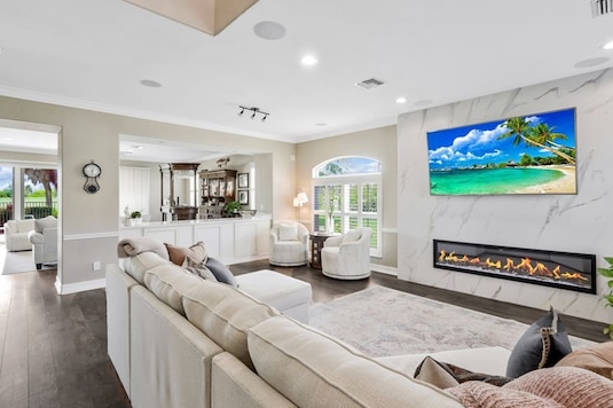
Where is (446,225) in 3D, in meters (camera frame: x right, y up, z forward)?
(2.10, -0.32, 4.50)

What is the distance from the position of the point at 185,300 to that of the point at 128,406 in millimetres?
1167

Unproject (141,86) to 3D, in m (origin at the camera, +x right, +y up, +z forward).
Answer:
(-2.06, 1.47, 3.77)

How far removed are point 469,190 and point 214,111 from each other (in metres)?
4.05

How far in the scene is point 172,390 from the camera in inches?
50.9

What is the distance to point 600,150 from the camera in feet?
10.9

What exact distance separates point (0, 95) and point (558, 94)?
680cm

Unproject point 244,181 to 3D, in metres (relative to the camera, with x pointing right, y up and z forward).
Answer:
(-1.75, 0.63, 8.53)

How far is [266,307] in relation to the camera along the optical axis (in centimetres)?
121

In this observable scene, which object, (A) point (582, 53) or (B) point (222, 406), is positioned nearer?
(B) point (222, 406)

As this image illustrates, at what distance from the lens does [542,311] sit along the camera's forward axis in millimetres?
3631

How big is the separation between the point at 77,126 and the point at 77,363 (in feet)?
11.0

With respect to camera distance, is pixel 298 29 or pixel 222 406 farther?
pixel 298 29

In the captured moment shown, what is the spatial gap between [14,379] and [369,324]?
2.99 m

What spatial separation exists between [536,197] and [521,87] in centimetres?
140

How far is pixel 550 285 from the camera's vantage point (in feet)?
11.9

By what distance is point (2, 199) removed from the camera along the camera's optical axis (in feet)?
30.4

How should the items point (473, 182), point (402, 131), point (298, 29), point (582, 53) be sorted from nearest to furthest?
point (298, 29)
point (582, 53)
point (473, 182)
point (402, 131)

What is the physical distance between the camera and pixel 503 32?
256cm

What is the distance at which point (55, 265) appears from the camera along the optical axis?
5971 millimetres

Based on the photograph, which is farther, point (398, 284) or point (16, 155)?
point (16, 155)

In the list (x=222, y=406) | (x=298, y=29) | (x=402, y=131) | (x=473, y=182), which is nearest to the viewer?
(x=222, y=406)

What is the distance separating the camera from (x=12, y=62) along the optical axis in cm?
308
